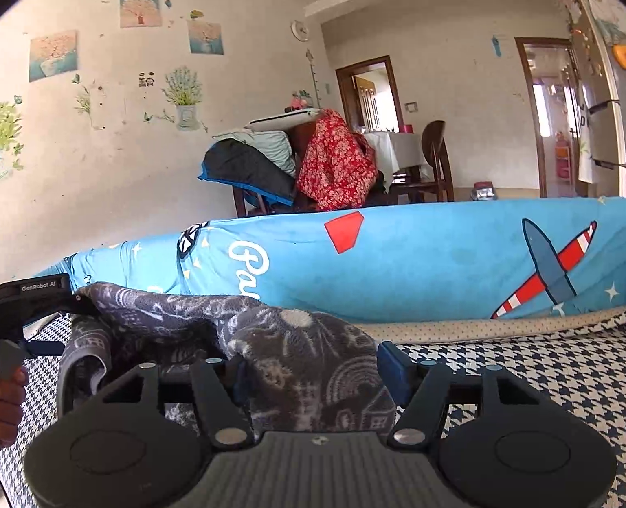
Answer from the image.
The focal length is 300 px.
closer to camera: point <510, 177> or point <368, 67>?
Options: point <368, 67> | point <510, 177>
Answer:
point <510, 177>
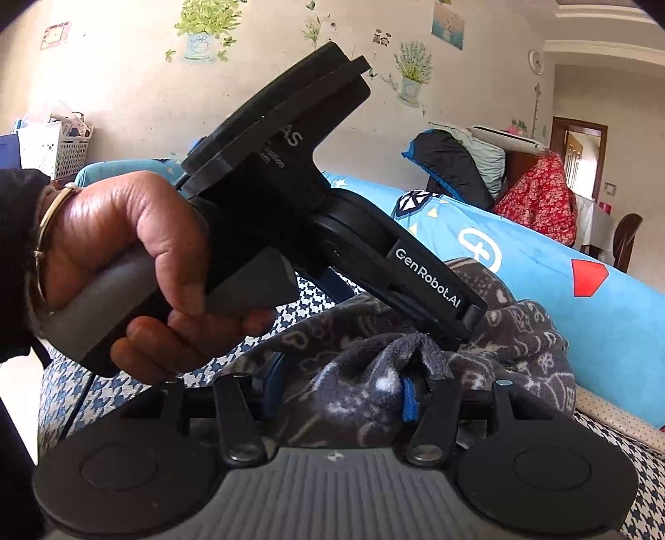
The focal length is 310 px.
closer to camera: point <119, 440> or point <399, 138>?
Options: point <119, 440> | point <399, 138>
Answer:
point <119, 440>
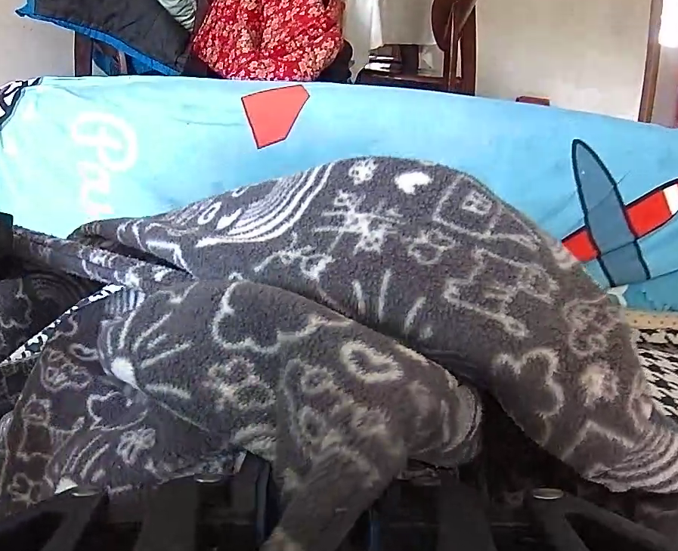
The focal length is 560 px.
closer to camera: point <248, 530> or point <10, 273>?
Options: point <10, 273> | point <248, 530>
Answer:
point <248, 530>
